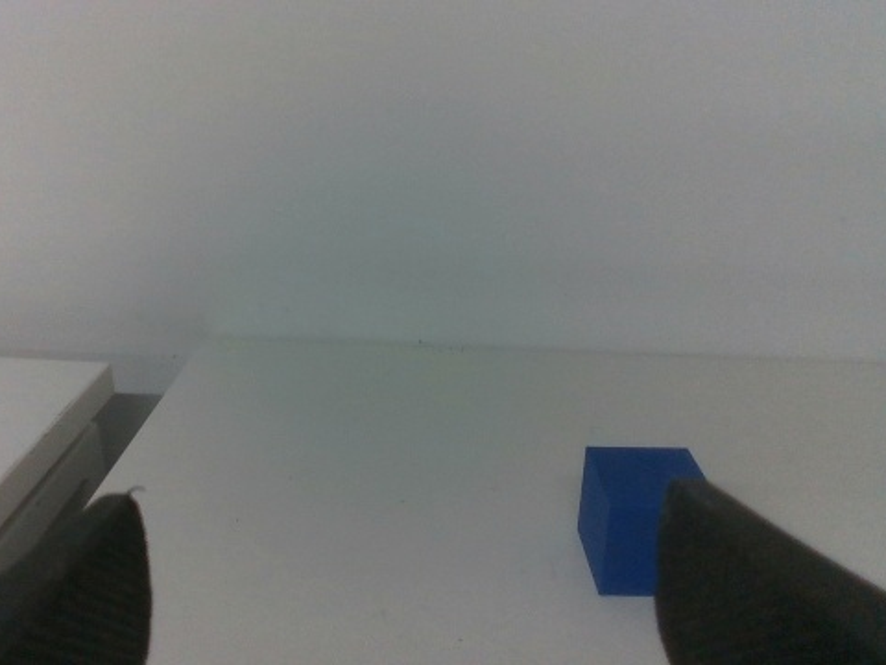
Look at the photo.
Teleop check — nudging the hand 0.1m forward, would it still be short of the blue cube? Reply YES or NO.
YES
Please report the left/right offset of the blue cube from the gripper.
Right by 0.12m
